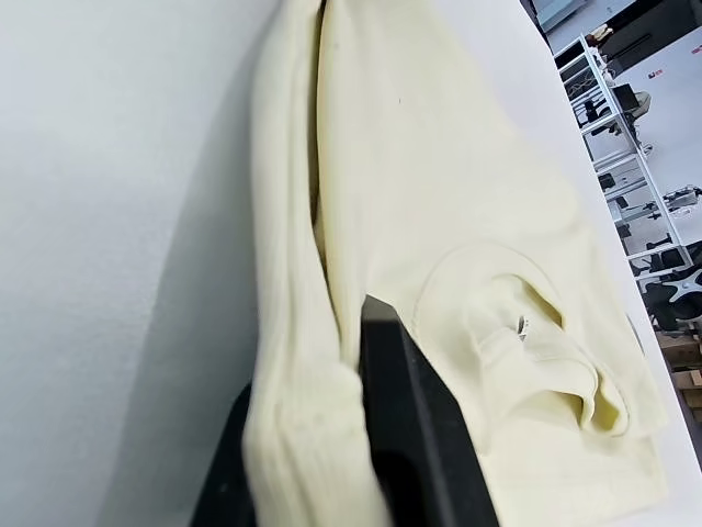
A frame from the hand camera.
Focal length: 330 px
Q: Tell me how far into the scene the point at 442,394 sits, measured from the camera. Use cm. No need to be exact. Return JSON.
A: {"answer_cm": 6}
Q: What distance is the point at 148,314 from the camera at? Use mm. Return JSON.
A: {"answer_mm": 68}
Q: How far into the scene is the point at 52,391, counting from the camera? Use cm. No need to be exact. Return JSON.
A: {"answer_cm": 6}
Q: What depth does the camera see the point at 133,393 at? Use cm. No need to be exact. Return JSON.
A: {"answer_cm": 6}
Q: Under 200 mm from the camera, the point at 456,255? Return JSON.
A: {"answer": true}
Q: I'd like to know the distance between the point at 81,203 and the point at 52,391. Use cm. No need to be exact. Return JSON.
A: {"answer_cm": 4}
